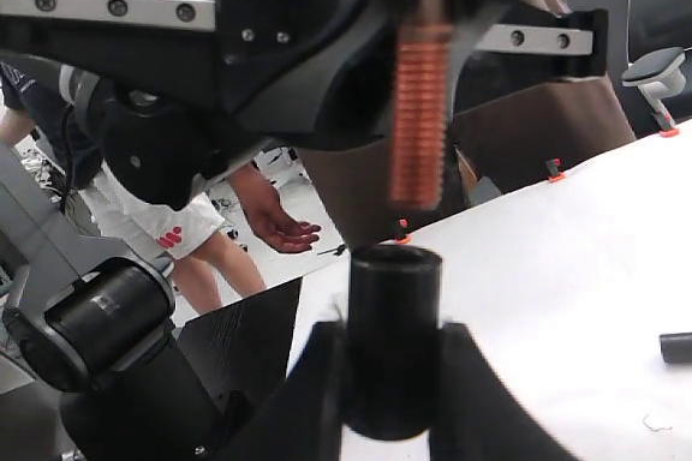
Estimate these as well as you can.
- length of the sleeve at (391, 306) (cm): 3.6
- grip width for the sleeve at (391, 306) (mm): 17
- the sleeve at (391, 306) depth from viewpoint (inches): 4.2
